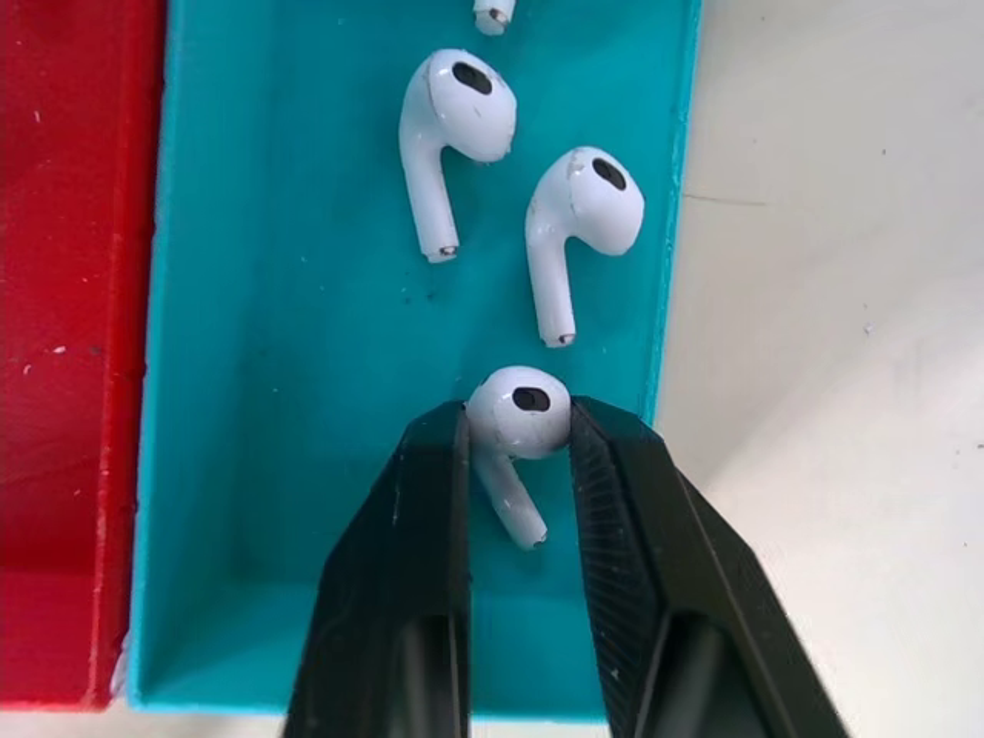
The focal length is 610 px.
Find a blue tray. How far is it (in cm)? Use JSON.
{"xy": [305, 331], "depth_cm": 11.3}
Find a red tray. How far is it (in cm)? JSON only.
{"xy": [56, 380], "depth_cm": 11.3}
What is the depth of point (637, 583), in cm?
6.3
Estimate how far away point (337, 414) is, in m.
0.114
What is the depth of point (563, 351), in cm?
11.6
